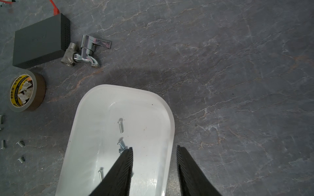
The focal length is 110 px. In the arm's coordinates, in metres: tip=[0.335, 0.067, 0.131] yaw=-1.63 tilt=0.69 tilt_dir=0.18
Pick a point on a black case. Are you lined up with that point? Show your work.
Black case: pixel (39, 42)
Where the gripper would land if it went straight down: (167, 136)
Offset right in the picture ~ -0.334 m
Offset up in the picture ~ 0.212 m
Picture right, in the arm's axes = (cos(yaw), sin(yaw)) = (cos(-1.63), sin(-1.63)) = (-0.059, -0.998)
Picture up, in the arm's axes = (-sin(yaw), cos(yaw)) = (0.998, -0.059)
Move = offset right * picture right + offset up * picture up = -0.334 * (-0.059, -0.998) + 0.212 * (0.998, -0.059) = (0.231, 0.321) m
New position = tip + move = (0.335, 0.067) + (0.231, 0.321) = (0.566, 0.388) m
Length of the move = sqrt(0.231**2 + 0.321**2) = 0.395 m
Lined up (within 0.02 m)? 0.395 >= 0.02, so no
